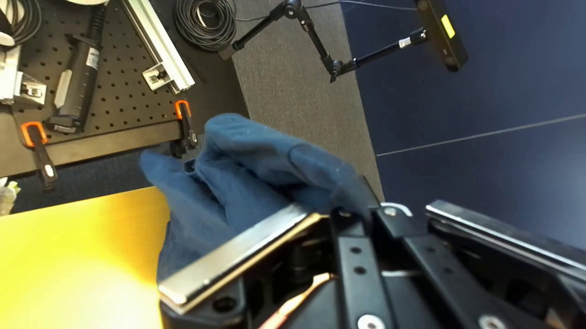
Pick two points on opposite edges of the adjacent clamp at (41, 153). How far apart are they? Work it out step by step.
Real size ~ 10.6 cm
Endpoints: (28, 122), (53, 181)
Size in the image = sqrt((53 - 28)**2 + (181 - 122)**2) = 64 px
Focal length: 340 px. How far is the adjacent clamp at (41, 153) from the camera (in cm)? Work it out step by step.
Distance from the camera = focal length * real size / size in the image = 340 * 10.6 / 64 = 56.3 cm
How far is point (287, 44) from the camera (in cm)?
193.1
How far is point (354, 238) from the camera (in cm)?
10.4
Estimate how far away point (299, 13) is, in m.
0.67
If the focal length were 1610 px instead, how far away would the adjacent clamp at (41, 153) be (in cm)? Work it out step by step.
Distance from the camera = focal length * real size / size in the image = 1610 * 10.6 / 64 = 266.7 cm
